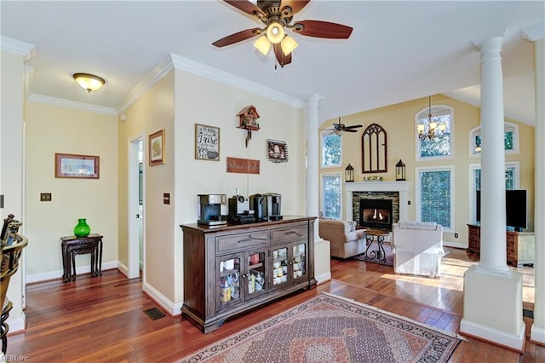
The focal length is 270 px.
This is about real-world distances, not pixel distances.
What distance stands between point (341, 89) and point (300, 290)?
9.17 feet

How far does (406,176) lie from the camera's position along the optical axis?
23.6 feet

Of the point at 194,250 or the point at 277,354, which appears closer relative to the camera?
the point at 277,354

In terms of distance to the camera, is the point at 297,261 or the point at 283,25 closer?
the point at 283,25

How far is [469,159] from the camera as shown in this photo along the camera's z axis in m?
6.32

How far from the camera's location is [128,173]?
13.7ft

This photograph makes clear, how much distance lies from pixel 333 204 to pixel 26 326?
296 inches

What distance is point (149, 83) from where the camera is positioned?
3.38 metres

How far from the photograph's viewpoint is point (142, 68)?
3121 millimetres

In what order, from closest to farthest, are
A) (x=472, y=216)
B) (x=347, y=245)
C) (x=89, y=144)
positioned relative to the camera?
(x=89, y=144) < (x=347, y=245) < (x=472, y=216)

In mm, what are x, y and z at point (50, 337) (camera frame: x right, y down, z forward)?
(-2023, 1418, 2484)

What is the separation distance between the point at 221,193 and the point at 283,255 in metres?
1.06

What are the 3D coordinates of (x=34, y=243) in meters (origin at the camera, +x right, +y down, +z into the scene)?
(-3.44, 0.89, 3.94)

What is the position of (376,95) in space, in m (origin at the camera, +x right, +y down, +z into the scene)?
(1.54, -1.28, 4.02)

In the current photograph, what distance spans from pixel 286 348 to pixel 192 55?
2933mm

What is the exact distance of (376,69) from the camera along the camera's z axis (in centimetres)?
316

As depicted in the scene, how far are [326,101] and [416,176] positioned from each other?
4087 mm

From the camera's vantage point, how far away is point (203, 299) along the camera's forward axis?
2617 mm

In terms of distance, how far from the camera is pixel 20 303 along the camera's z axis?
2611 millimetres

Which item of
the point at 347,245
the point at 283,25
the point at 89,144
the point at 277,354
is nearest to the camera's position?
the point at 283,25

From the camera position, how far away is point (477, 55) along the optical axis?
2.86 m

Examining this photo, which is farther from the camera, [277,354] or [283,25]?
[277,354]

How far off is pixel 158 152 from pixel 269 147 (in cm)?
144
